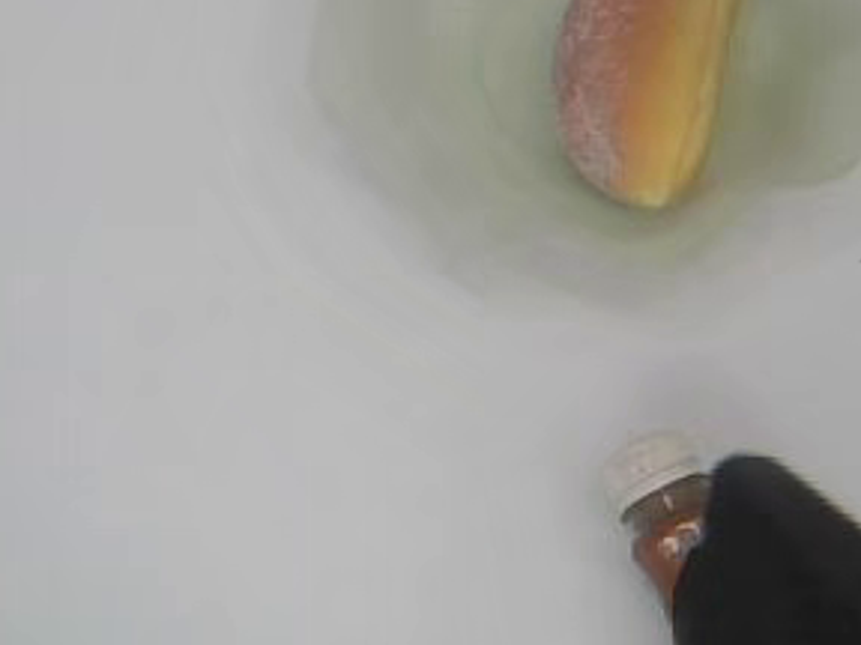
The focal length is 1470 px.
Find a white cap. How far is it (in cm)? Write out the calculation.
Location: (662, 458)
Edges: (609, 486), (691, 443)
Apparent size = √((691 - 609)² + (486 - 443)²) = 93 px
Real size ≈ 3.1 cm
Distance = focal length × real size / apparent size = 1470 × 3.1 / 93 = 49.0 cm
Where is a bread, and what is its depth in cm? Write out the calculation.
Location: (656, 10)
Edges: (561, 40), (722, 74)
Apparent size = √((722 - 561)² + (74 - 40)²) = 165 px
Real size ≈ 5.9 cm
Distance = focal length × real size / apparent size = 1470 × 5.9 / 165 = 52.6 cm
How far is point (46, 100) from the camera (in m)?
0.630
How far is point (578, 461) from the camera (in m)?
0.532
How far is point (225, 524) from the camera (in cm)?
54.2
